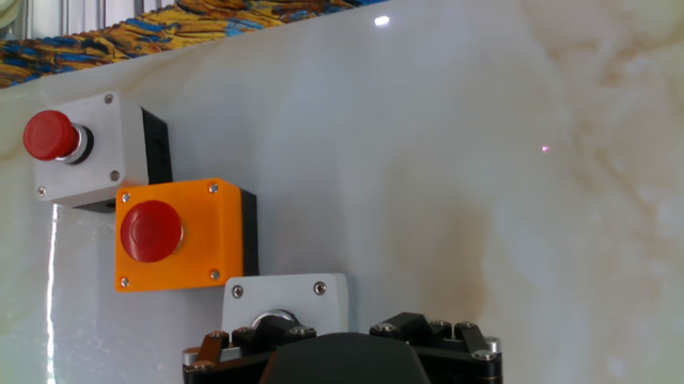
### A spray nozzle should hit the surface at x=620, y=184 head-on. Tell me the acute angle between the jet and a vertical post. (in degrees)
~0 degrees

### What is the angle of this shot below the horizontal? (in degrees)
~74 degrees

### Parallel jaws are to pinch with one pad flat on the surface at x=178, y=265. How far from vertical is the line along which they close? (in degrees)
~5 degrees

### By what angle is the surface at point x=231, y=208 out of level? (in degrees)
~89 degrees

